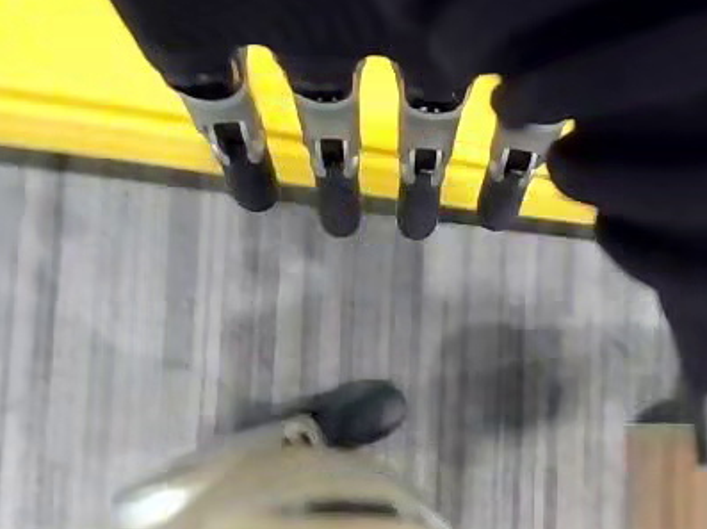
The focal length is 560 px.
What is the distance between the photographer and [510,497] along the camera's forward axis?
1.966 ft

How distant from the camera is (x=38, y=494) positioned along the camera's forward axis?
58.9 cm

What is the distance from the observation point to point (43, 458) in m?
0.597

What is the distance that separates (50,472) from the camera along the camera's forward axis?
0.594 m

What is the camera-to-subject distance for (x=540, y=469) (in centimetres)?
60.8

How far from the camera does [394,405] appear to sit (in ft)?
2.008

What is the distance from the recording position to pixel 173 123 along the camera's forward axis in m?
0.418

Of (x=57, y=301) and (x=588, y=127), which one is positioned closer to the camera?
(x=588, y=127)

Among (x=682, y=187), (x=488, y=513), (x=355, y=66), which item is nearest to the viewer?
(x=682, y=187)

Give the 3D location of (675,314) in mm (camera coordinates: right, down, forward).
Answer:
(41, 6, 68)

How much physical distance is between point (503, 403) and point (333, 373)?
202 mm

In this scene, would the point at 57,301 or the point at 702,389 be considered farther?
the point at 57,301

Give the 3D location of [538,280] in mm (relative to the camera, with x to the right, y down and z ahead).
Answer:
(223, 19, 655)

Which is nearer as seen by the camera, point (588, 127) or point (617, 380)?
point (588, 127)

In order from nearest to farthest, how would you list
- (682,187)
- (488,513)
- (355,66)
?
(682,187), (355,66), (488,513)

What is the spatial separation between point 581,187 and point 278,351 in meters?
0.573

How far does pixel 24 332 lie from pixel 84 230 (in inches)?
4.90

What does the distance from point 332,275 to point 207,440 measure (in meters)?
0.229

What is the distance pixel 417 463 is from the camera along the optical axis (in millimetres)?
604

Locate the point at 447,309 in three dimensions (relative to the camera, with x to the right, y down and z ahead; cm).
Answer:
(11.1, 5.2, 64.2)

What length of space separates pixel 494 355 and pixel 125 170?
457 millimetres

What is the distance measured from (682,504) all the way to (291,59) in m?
0.681

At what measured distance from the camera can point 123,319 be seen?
2.064ft
